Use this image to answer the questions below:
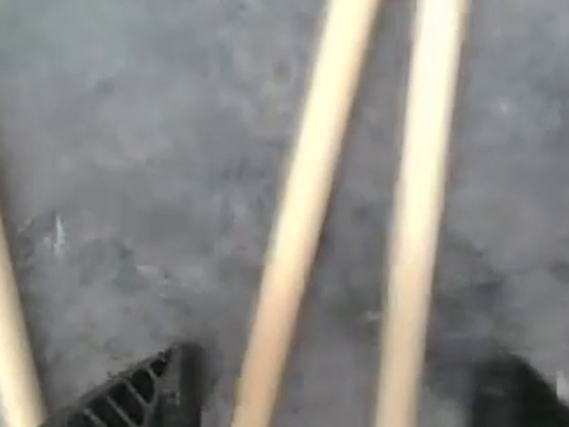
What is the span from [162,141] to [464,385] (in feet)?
0.192

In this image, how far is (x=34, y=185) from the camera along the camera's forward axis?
0.367ft

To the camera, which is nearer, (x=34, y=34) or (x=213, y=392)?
(x=34, y=34)

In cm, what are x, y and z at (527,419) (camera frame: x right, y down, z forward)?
(3.2, 2.7, 10.5)

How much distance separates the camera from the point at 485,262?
11.4cm

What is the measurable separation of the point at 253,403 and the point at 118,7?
0.061 meters

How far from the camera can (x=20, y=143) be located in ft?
0.360

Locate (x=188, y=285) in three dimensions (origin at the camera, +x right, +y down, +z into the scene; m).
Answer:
(-0.014, 0.011, 0.118)

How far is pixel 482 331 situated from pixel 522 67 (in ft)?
0.127

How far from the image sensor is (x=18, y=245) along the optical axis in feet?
0.377

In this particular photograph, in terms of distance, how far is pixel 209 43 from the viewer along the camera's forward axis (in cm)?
10.5

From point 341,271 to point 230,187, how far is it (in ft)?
0.067

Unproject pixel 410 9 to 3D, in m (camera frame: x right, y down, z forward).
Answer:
(0.016, -0.026, 0.104)

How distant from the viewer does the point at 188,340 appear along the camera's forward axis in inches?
4.77

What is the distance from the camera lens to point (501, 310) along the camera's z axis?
4.58 inches

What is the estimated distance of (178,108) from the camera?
0.356ft

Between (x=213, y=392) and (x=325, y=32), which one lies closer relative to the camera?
(x=325, y=32)

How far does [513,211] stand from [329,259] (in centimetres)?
2.7

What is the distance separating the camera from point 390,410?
12.2 cm
